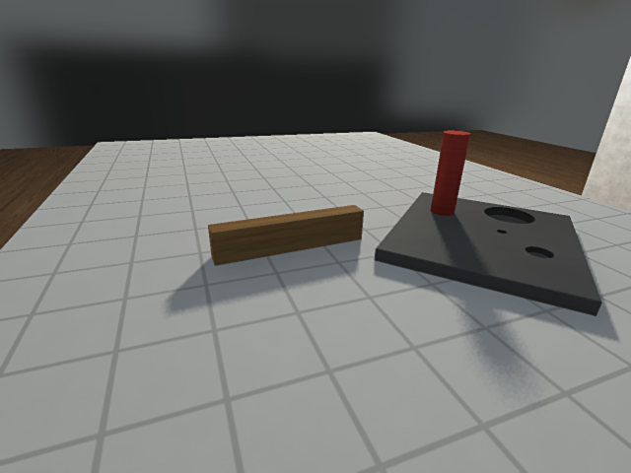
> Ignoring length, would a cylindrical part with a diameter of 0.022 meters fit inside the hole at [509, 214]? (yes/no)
yes
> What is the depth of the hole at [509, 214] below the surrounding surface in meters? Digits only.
0.008
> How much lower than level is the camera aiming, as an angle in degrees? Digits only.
25
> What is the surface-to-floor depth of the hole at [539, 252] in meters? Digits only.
0.004
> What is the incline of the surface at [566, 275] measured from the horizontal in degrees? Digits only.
0
